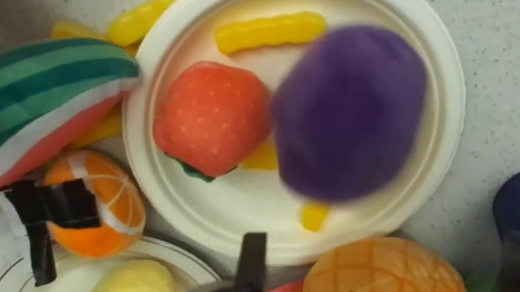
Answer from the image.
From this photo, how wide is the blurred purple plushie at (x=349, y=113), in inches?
3.0 in.
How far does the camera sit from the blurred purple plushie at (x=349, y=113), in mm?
249 mm.
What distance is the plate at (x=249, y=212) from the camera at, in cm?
31.6 cm.
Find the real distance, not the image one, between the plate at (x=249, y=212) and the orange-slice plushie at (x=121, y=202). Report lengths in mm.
80 mm.
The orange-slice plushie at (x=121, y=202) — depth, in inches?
10.4 in.
